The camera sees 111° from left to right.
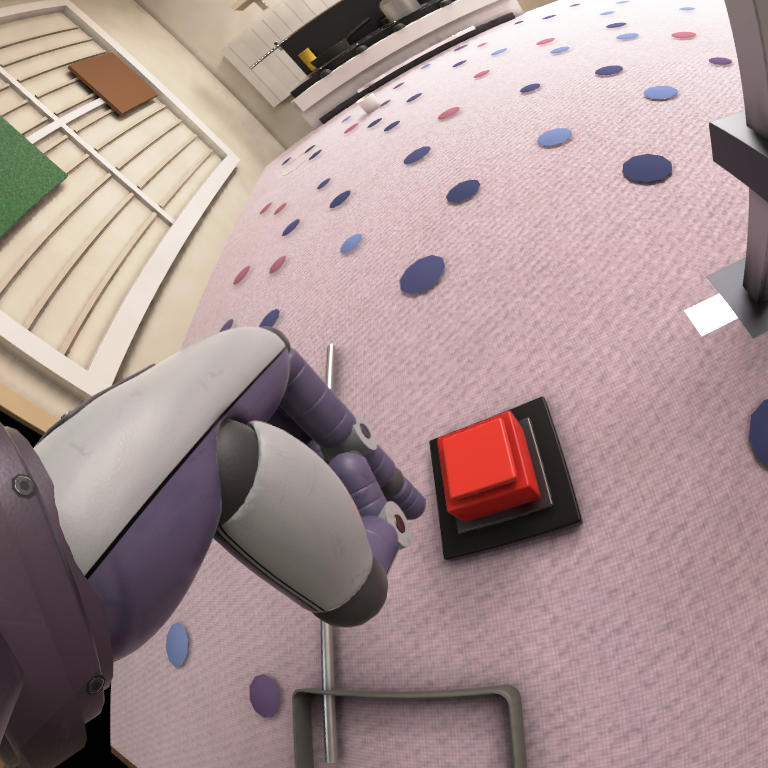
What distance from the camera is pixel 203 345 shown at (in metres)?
0.097

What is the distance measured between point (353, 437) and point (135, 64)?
2433 millimetres

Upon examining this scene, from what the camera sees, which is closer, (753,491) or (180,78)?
(753,491)

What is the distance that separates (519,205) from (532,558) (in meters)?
0.385

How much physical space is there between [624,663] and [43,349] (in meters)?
1.178

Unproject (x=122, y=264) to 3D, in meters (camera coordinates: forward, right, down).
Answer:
(1.094, -0.886, -0.405)

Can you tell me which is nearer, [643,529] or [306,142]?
[643,529]

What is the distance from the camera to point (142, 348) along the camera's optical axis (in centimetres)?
108.0

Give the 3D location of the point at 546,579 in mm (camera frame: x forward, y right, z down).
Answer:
(219, 105, 126)

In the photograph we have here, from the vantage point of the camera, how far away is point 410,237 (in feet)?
1.692

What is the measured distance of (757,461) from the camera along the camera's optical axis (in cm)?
16.7

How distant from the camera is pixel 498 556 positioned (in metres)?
0.246

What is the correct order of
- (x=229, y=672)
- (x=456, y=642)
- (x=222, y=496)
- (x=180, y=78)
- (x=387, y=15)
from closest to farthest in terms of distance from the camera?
1. (x=222, y=496)
2. (x=456, y=642)
3. (x=229, y=672)
4. (x=387, y=15)
5. (x=180, y=78)

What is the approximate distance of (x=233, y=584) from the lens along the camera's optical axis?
1.221 ft

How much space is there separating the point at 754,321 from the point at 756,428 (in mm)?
90

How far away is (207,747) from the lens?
10.48 inches

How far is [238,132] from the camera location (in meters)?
2.116

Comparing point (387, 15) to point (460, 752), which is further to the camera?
point (387, 15)

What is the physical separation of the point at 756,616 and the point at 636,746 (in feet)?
0.333

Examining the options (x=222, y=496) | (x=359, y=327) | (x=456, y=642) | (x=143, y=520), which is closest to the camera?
(x=143, y=520)

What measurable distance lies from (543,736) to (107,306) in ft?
4.434

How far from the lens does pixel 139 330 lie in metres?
1.090

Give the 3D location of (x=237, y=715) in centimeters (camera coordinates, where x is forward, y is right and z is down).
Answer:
(27.6, -14.5, 32.9)
